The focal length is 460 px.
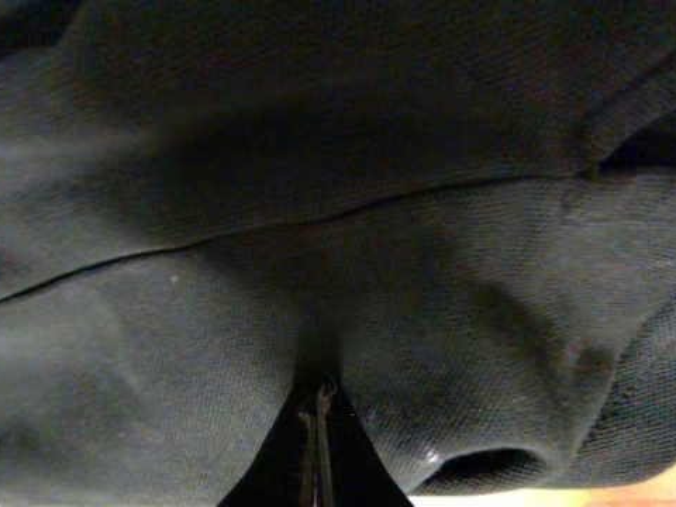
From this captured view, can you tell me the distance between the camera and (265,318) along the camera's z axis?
85 millimetres

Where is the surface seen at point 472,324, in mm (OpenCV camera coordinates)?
(25, 13, 86)

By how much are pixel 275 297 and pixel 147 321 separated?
0.086ft

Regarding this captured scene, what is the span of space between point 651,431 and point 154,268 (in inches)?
4.14

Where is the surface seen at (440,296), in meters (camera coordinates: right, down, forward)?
(0.018, 0.008, 0.084)

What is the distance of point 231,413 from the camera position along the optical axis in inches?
3.72

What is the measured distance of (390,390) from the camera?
0.299ft

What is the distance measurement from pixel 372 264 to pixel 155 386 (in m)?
0.052

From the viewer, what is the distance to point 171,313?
8.6 cm

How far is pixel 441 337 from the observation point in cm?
8.7

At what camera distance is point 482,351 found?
0.087m

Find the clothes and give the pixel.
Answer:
(292, 211)

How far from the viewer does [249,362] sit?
89 mm

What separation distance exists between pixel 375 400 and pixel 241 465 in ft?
0.115

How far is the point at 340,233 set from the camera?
0.265ft

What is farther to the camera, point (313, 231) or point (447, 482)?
point (447, 482)

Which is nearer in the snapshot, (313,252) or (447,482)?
(313,252)
